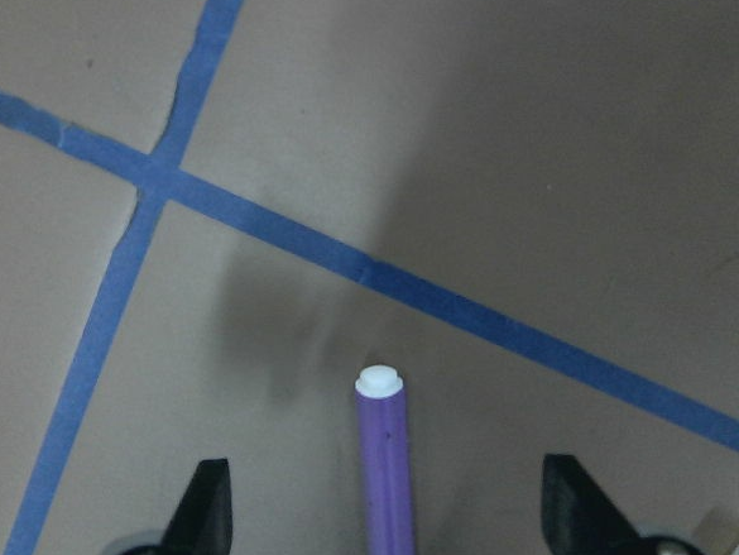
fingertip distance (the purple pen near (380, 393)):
0.027 m
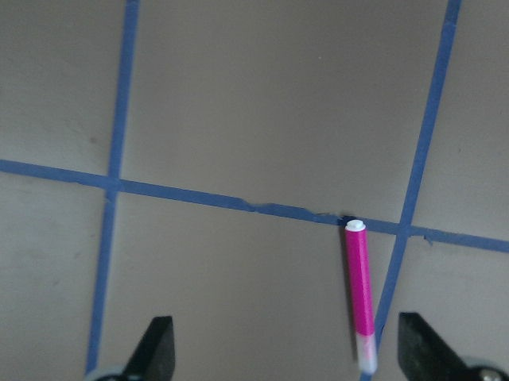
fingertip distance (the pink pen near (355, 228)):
0.150 m
